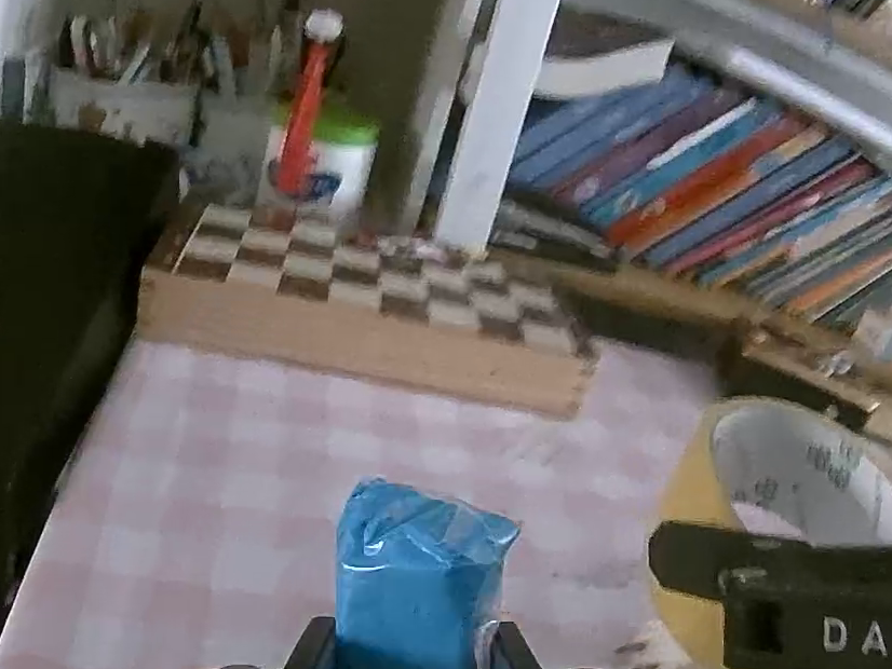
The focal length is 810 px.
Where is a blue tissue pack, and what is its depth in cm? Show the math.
Position in the image: (417, 561)
Edges: (335, 595), (486, 621)
Span in the image = √((486 − 335)² + (621 − 595)²) = 153 px
Physical span ≈ 2.6 cm
Depth = focal length × physical span ÷ span in the image = 810 × 2.6 ÷ 153 = 13.8 cm
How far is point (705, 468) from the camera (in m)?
0.210
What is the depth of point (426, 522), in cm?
13.9
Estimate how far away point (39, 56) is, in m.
0.618
